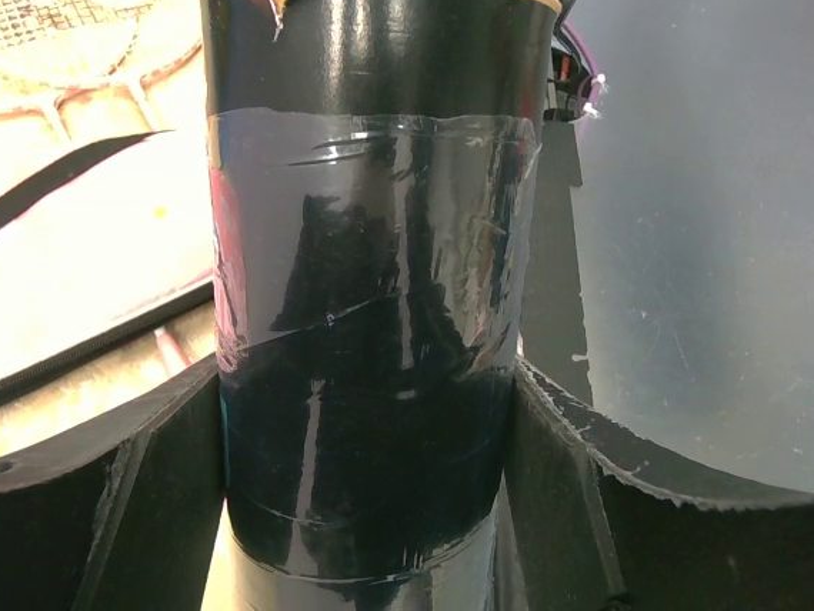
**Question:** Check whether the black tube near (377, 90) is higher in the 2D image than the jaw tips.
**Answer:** yes

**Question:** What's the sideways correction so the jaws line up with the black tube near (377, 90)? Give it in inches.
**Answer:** 0.2 to the right

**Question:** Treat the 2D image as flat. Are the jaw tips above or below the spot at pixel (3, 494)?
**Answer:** above

